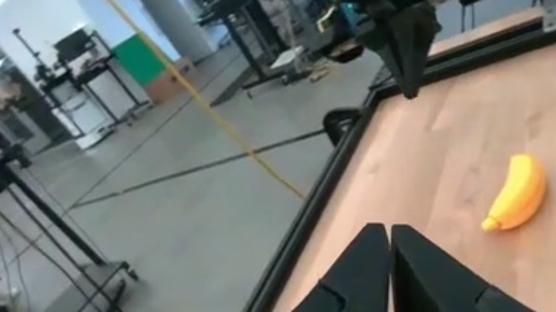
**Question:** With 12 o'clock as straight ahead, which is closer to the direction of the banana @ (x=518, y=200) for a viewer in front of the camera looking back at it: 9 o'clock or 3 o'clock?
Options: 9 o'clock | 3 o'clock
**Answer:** 9 o'clock

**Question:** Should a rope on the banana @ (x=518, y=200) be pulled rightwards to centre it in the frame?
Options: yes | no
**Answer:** no

